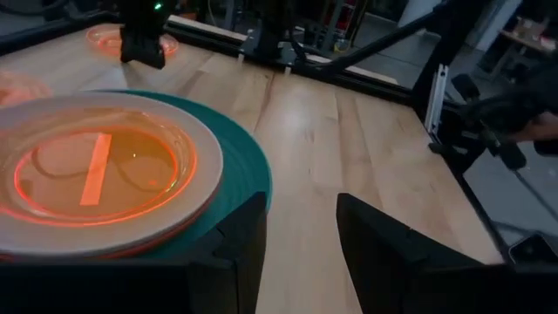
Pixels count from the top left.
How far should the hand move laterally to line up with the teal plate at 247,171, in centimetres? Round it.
My estimate is 5 cm to the left.
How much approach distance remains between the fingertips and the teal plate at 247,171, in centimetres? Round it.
Estimated 18 cm.
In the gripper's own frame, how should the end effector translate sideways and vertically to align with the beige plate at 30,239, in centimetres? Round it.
Move the gripper 15 cm to the left and 4 cm down.
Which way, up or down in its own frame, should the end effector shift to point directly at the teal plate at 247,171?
In the gripper frame, the vertical direction toward the teal plate at 247,171 is down.
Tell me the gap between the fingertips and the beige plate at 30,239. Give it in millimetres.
roughly 157 mm
